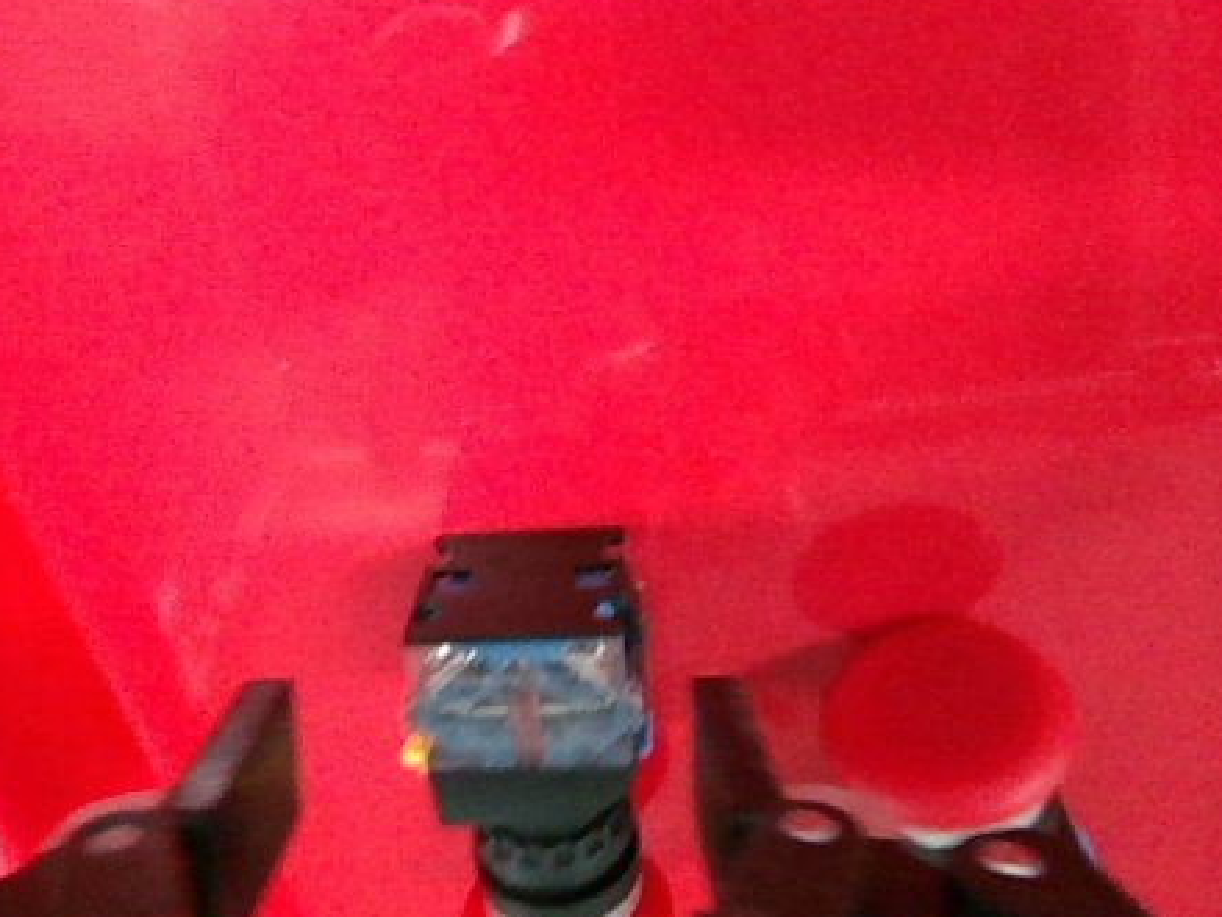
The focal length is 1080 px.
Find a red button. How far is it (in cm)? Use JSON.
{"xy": [948, 715], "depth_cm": 16.7}
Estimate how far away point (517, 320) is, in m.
0.164
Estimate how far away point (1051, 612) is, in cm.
18.2
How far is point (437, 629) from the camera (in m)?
0.161
